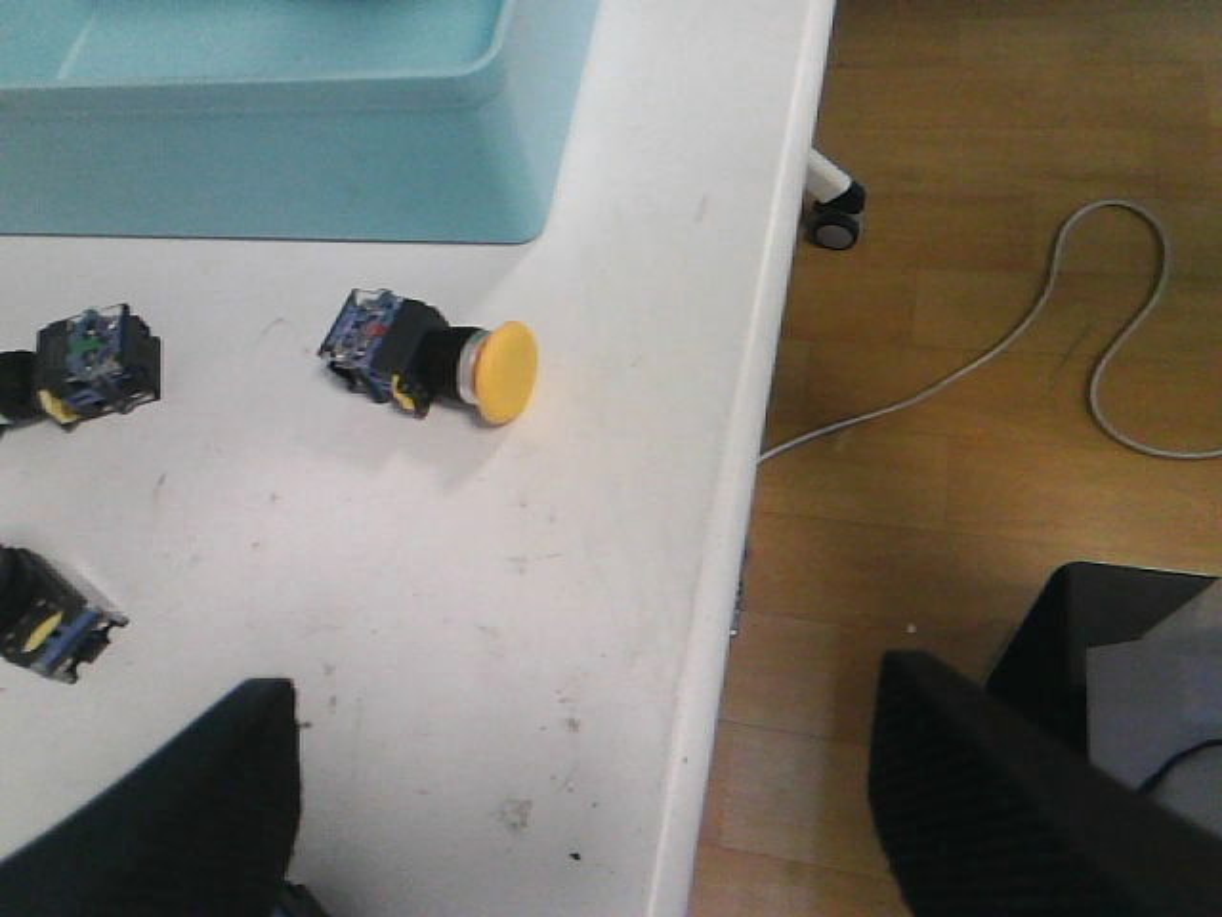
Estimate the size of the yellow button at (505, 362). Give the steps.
Physical span ≈ 3.6 cm
Edges: (505, 325), (505, 421)
Apparent span = 421 - 325 = 96 px
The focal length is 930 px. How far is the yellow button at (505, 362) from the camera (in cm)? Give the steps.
Depth = focal length · physical span / apparent span = 930 · 3.6 / 96 = 34.9 cm
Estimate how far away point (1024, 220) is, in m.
1.196
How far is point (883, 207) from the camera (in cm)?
124.4
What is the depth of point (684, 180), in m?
0.379
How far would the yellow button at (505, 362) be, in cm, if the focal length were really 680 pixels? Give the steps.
Depth = focal length · physical span / apparent span = 680 · 3.6 / 96 = 25.5 cm
